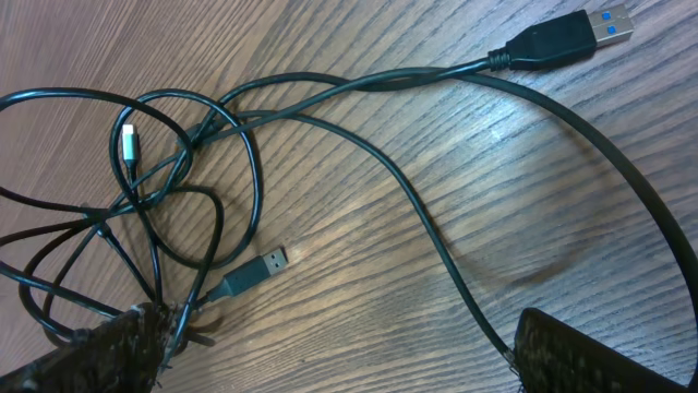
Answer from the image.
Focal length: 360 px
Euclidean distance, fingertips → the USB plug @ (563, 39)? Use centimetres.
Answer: 13 centimetres
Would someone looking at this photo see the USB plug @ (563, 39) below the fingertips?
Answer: no
